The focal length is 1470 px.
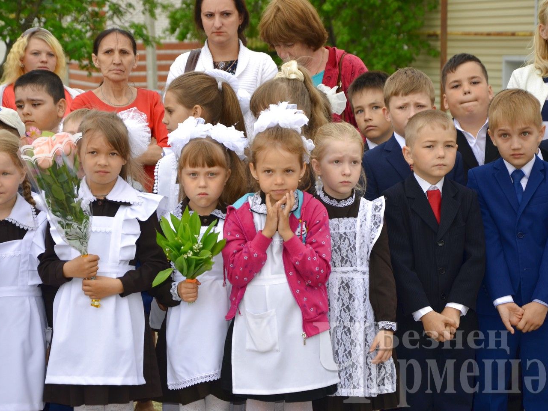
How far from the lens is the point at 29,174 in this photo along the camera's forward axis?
294 inches

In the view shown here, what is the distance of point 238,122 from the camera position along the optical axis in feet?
31.1

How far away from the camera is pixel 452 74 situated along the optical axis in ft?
33.2

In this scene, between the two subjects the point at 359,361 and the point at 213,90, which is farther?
the point at 213,90

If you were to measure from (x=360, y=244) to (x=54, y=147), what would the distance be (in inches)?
69.9

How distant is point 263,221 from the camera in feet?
25.4

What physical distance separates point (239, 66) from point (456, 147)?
267cm

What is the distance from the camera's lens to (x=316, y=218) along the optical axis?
7657 millimetres

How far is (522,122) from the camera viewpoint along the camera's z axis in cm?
853

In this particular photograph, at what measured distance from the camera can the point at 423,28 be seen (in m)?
31.8

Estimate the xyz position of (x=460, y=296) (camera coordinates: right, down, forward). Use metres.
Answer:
(1.03, 0.50, 8.12)

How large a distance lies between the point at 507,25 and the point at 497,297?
20379 mm

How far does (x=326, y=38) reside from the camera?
11149mm

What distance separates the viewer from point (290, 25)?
10.7 meters

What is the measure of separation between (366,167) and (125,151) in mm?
1664

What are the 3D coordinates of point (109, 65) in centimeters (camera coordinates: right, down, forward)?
(-123, -105, 1106)

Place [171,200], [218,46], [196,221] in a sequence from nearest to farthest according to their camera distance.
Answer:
1. [196,221]
2. [171,200]
3. [218,46]

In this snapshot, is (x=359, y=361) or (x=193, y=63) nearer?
(x=359, y=361)

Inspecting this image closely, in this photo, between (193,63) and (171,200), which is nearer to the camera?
(171,200)

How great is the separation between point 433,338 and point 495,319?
20.1 inches

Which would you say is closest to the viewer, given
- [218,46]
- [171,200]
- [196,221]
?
[196,221]

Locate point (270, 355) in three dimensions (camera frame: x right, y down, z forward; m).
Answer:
(-0.02, 0.76, 7.45)

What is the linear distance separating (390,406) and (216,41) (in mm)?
3662
